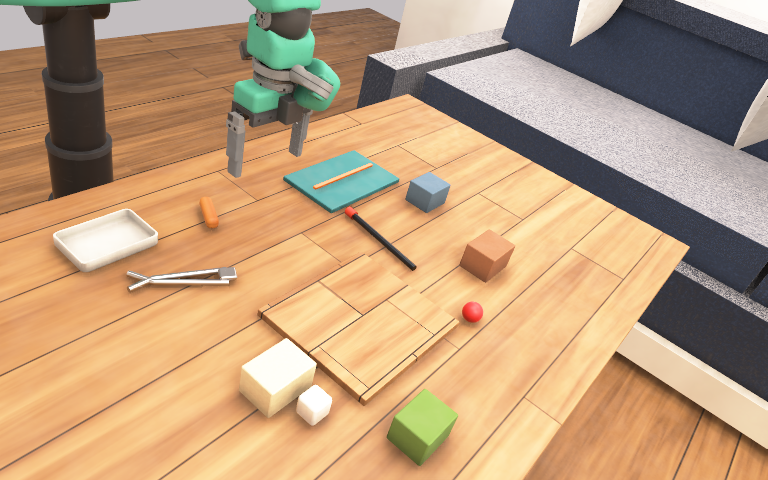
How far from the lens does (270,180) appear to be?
3.923 ft

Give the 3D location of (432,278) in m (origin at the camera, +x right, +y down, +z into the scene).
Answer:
(0.087, 0.069, 1.062)

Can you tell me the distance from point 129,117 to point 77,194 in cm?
193.3

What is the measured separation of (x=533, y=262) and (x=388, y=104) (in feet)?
2.217

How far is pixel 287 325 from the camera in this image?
2.870 ft

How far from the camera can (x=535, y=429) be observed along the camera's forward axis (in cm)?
84.2

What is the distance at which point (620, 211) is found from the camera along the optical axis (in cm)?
142.8

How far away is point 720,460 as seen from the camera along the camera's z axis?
1.912m

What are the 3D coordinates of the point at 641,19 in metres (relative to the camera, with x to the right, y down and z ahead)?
(1.106, -0.947, 2.538)

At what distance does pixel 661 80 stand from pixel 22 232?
8.256 feet

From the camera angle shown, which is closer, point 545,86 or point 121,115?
point 545,86

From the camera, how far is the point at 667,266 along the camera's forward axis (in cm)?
127.5

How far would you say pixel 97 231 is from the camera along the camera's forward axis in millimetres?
958

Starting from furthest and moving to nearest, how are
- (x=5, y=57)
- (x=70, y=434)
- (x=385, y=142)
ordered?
(x=5, y=57) > (x=385, y=142) > (x=70, y=434)

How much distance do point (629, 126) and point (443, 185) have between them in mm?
1501

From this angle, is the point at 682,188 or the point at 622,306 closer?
the point at 622,306

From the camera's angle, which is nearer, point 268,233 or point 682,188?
point 268,233

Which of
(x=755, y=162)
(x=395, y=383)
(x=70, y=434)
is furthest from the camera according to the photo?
(x=755, y=162)

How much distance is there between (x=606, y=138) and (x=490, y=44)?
882mm

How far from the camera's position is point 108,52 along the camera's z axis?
3.267m

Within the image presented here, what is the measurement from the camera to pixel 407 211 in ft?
3.996

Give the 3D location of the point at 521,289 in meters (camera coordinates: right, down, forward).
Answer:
(0.255, 0.092, 1.095)

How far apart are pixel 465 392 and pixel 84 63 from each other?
104.7 centimetres
